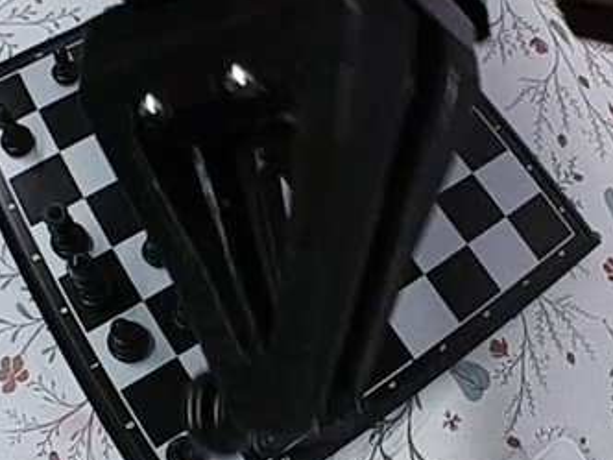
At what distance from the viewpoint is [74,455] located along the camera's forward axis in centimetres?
27.5

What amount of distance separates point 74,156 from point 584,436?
0.317 meters

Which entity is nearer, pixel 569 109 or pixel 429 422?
pixel 429 422

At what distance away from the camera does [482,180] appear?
349 mm

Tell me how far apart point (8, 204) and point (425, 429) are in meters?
0.243

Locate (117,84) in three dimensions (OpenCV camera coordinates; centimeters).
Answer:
(-3.7, -2.8, 11.6)

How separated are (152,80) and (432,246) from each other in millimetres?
239

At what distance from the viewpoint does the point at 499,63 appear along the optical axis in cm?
40.8

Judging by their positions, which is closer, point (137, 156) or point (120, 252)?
point (137, 156)

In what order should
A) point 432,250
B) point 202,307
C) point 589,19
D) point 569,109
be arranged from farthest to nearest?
point 569,109 > point 432,250 > point 202,307 > point 589,19

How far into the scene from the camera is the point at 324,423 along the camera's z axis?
0.368 feet

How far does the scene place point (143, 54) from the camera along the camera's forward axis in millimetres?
112

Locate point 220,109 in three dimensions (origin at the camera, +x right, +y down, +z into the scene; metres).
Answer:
(-0.016, -0.022, 0.114)

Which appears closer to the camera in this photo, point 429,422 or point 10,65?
point 429,422

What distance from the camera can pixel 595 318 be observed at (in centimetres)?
34.5

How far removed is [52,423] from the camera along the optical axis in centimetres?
27.9

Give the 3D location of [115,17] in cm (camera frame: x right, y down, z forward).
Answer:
(-3.9, -4.3, 11.9)

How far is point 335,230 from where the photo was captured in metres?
0.101

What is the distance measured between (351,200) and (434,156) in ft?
0.081

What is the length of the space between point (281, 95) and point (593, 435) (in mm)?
305

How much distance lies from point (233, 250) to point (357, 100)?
4.1 cm

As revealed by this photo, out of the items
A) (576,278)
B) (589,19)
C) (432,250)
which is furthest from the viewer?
(576,278)

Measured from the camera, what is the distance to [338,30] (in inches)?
3.62
